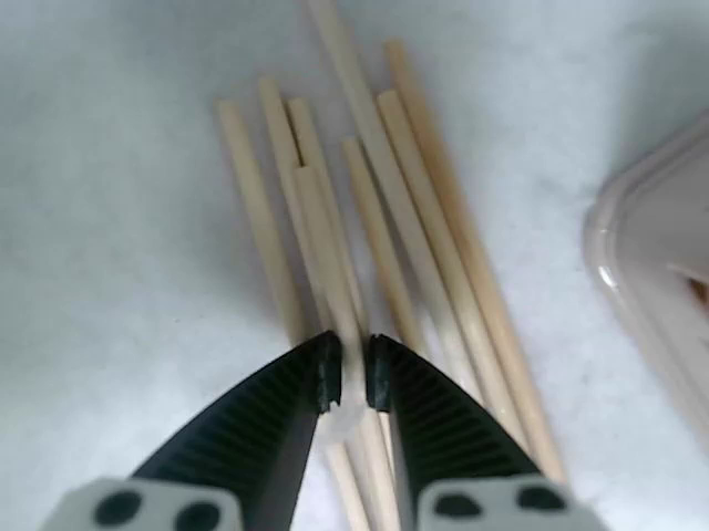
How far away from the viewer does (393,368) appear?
0.117m

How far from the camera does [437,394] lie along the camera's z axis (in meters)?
0.107

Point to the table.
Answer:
(112, 166)

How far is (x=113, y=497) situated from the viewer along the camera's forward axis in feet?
0.248

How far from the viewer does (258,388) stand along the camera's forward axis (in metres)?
0.107

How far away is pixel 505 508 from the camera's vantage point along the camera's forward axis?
0.247 ft

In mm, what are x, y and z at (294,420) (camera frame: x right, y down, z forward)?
(-14, 31, 101)

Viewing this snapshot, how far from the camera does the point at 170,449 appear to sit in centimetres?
8.9

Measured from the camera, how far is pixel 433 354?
6.02 inches

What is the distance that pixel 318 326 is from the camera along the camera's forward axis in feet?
0.491
